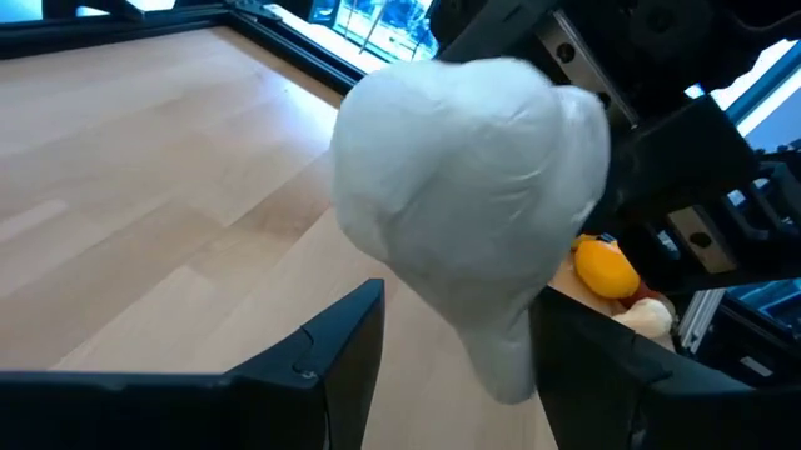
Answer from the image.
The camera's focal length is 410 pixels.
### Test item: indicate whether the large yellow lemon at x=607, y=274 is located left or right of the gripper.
Right

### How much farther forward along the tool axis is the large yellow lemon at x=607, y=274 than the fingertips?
~32 centimeters

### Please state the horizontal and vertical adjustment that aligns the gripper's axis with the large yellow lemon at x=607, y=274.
Right 22 centimeters and down 15 centimeters

